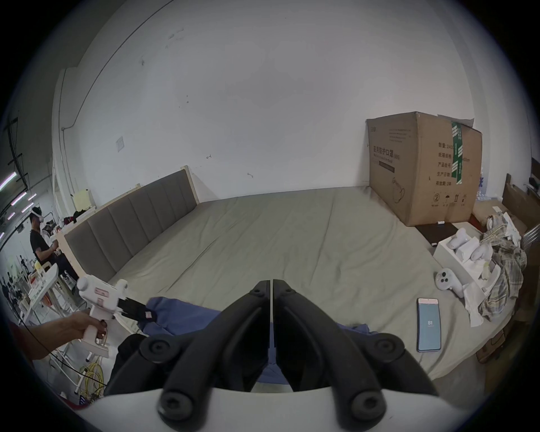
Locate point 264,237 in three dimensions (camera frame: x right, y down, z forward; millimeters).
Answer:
(-23, 93, 699)

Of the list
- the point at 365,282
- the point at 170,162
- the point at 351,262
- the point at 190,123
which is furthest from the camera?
the point at 170,162

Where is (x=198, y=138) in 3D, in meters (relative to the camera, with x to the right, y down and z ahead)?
(-0.603, -0.655, 1.167)

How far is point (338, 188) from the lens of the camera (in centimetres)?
109.8

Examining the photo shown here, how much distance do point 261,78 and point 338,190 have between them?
99.0 centimetres

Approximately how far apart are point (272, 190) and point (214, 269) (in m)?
0.845

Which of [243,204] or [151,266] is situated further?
[243,204]

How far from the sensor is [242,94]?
943 mm

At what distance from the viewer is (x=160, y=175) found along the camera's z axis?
4.643 feet

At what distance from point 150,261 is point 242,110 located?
3.779 feet

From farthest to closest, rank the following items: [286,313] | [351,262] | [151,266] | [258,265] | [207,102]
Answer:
1. [207,102]
2. [151,266]
3. [258,265]
4. [351,262]
5. [286,313]

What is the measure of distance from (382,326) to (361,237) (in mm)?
369

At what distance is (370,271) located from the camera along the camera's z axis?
16.27 inches

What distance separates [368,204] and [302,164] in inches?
21.89

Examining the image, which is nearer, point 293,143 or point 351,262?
point 351,262

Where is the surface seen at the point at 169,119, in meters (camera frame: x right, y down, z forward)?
(-0.938, -0.896, 1.117)

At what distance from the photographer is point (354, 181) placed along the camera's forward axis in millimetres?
1085

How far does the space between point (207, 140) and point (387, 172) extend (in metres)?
1.317

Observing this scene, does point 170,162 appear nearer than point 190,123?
No

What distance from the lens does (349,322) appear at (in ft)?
0.973

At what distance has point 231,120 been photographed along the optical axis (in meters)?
1.056

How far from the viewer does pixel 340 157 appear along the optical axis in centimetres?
103.3

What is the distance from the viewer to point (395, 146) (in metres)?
0.579
